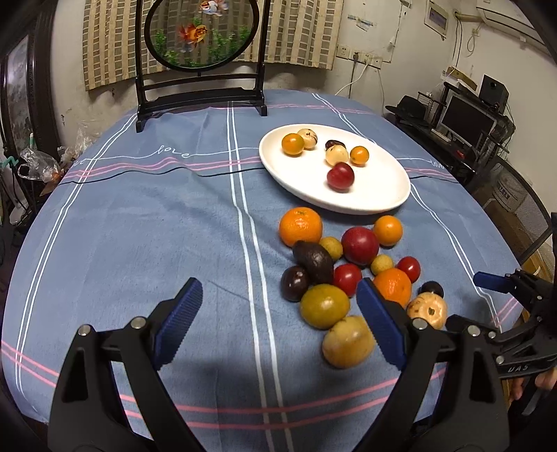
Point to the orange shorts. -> Not visible
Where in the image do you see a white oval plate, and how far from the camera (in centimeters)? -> (379, 188), 32.4 centimetres
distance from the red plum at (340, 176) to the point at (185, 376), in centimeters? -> 29.3 centimetres
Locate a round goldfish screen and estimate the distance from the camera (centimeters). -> (202, 52), 40.2 centimetres
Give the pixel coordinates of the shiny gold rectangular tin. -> Not found
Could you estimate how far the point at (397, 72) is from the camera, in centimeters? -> 104.3 centimetres
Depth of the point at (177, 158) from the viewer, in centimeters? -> 32.7 centimetres
